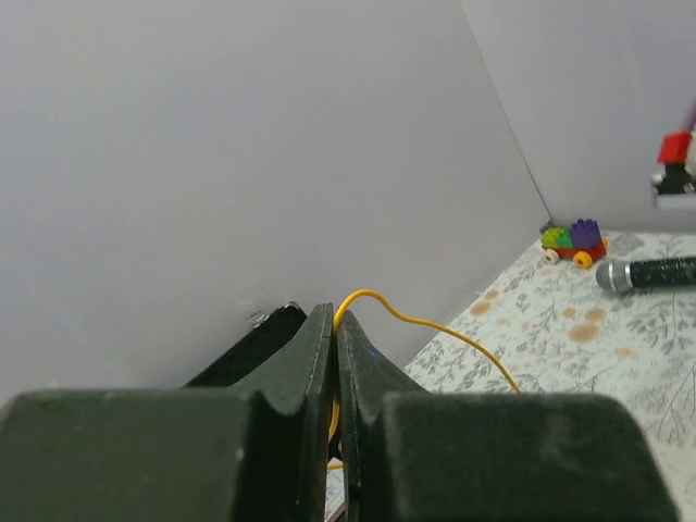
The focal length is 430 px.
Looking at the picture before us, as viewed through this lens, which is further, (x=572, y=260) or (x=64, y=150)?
(x=572, y=260)

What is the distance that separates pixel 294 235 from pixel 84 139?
1.029 feet

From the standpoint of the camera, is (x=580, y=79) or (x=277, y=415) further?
(x=580, y=79)

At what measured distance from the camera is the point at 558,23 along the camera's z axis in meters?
0.656

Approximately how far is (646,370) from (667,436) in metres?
0.093

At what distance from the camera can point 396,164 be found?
745 mm

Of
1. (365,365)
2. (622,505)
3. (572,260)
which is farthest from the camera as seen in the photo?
(572,260)

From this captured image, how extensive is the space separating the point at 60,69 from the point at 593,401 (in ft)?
2.212

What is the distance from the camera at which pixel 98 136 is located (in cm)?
55.7

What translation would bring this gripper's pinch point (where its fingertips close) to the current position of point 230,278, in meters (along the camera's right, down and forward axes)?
(-0.164, 0.003, 0.496)

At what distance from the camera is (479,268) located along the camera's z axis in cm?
84.3

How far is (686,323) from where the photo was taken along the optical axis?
1.733 ft

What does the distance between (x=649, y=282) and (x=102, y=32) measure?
0.809 m

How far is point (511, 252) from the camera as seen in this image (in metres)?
0.876

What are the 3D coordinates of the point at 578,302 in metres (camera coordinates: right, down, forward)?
(0.373, 0.059, 0.662)

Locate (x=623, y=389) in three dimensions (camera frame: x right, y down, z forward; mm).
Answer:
(337, 148, 500)

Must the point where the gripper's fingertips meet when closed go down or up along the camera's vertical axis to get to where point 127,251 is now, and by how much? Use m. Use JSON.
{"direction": "up", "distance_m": 0.036}

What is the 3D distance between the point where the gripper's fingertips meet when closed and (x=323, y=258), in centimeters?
55.6

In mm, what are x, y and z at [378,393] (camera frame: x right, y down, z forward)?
(7, 23, 76)

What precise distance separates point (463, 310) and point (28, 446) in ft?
2.710

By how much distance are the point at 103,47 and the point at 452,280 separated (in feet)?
2.191

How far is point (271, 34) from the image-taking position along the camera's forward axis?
0.634 m

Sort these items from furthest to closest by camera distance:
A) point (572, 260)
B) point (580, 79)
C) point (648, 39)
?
point (572, 260) → point (580, 79) → point (648, 39)

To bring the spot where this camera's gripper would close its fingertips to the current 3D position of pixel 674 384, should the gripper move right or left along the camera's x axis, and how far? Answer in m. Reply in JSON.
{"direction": "right", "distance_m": 0.378}

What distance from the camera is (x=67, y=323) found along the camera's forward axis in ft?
1.844

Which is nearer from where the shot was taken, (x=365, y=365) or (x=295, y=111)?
(x=365, y=365)

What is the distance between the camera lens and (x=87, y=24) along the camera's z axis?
539 mm
